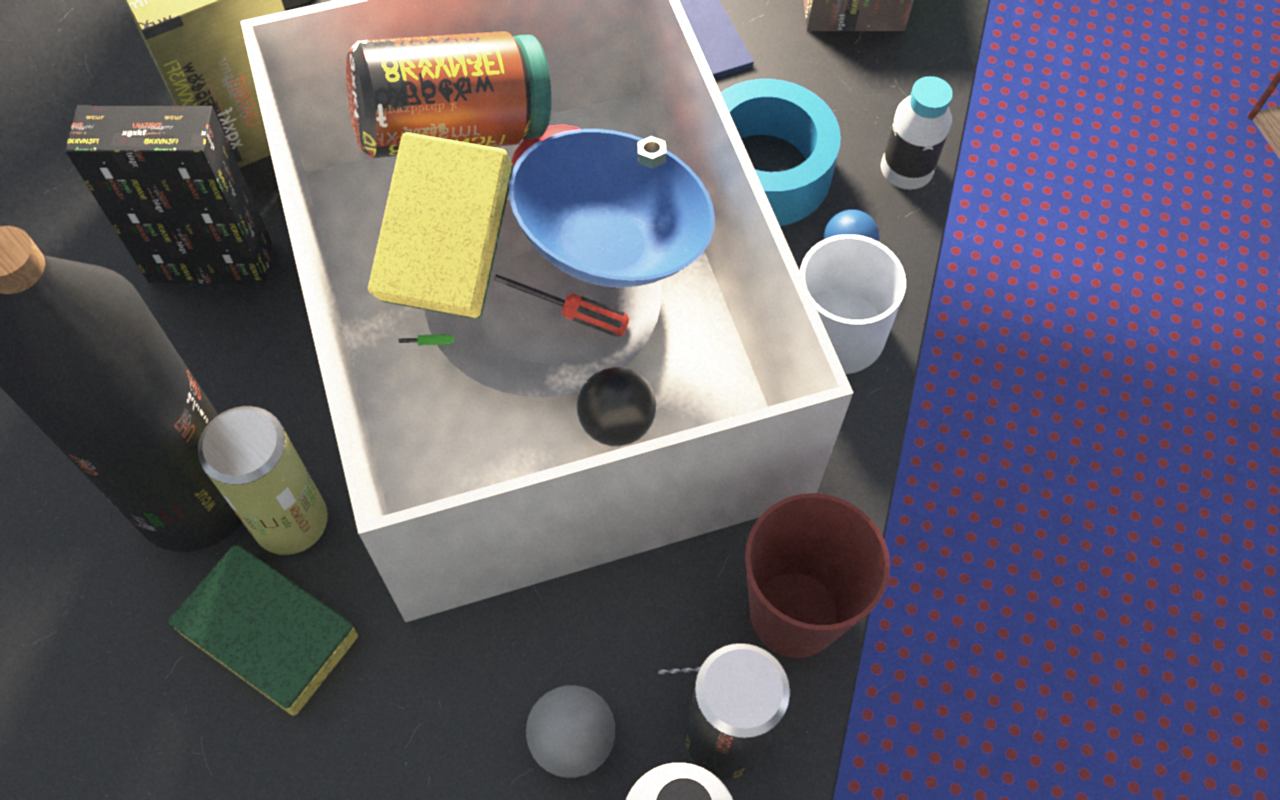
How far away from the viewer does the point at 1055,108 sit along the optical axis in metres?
2.110

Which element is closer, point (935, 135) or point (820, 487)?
point (820, 487)

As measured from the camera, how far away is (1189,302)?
6.357ft

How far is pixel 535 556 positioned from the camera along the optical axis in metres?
0.818

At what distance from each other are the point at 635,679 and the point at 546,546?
4.42 inches

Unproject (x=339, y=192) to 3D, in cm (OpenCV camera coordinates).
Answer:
(-24.4, -16.9, 100.9)

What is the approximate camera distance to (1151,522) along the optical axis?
1770 millimetres

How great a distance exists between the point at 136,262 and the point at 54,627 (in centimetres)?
27.8

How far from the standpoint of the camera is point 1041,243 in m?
1.984

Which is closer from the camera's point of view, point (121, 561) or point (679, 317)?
point (121, 561)

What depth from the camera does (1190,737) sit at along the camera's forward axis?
1.633 meters

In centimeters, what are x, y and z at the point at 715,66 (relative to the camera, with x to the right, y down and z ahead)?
(6.5, -28.7, 106.9)

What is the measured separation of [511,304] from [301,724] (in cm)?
34.3

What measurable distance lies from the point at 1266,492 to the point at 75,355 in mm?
1663

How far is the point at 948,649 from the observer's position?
1.682 meters

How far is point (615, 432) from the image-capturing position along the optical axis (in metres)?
0.866

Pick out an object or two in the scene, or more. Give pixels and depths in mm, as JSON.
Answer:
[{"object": "nut", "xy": [651, 147], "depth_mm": 890}, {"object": "mug", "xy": [854, 293], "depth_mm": 970}]
